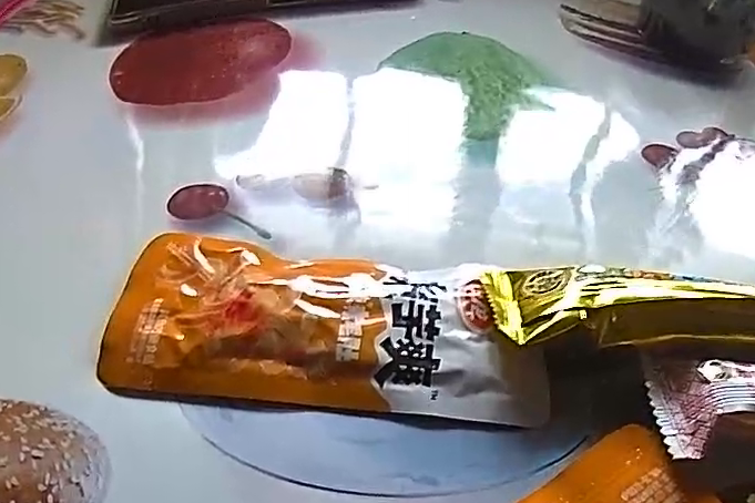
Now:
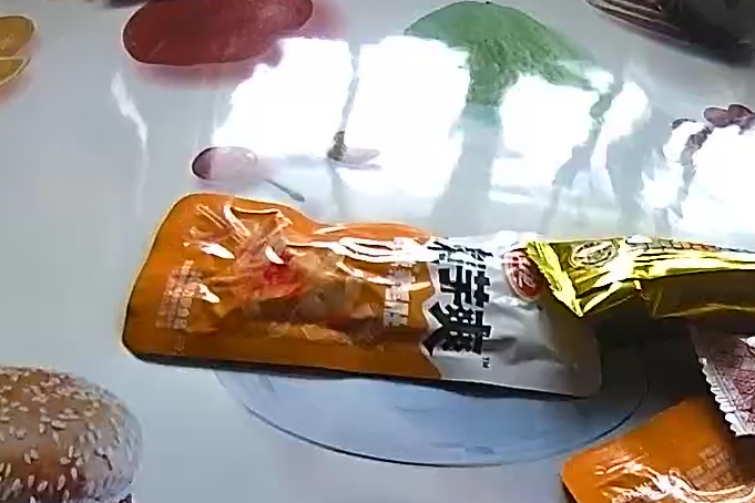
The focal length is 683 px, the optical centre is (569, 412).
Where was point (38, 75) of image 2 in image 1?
[29, 114]
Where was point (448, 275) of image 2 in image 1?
[401, 309]
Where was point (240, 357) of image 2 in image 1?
[202, 391]
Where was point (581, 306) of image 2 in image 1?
[524, 336]
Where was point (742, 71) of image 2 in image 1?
[722, 93]
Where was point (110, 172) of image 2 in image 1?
[91, 211]
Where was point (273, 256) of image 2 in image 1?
[235, 294]
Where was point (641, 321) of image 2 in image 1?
[590, 350]
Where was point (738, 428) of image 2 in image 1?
[677, 451]
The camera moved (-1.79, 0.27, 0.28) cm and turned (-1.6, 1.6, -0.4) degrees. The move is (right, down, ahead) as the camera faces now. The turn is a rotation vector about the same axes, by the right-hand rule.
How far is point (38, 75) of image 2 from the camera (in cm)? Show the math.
Same point in image 1: (29, 114)
Lens distortion: too large to triangulate
Depth by eye ≈ 18.0 cm
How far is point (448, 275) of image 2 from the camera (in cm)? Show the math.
Same point in image 1: (401, 309)
Lens distortion: small
Without the rotation = (401, 309) rotated by (1.6, -1.6, 0.4) degrees = (381, 287)
Shift in x = 381 − 448 = -67 px
Pixels from centre = 381 − 569 = -188 px
Depth = (focal length × move right − pixels from centre × move ahead) / shift = (683 × (-1.79) − (-188) × 0.28) / (-67) = (-1222.57 − (-52.64)) / (-67) = -1169.93 / (-67) = 17.5 cm
